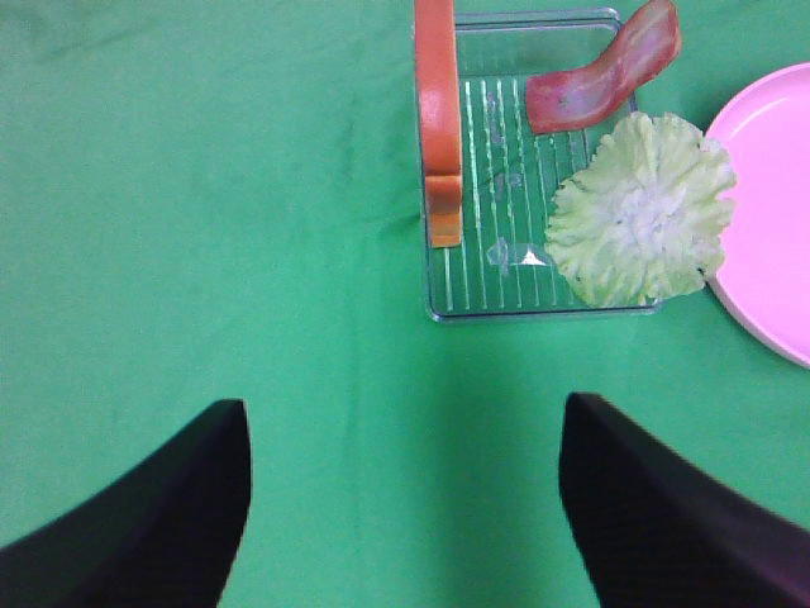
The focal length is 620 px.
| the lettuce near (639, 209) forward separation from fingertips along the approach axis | 250 mm |
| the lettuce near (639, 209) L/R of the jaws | right |
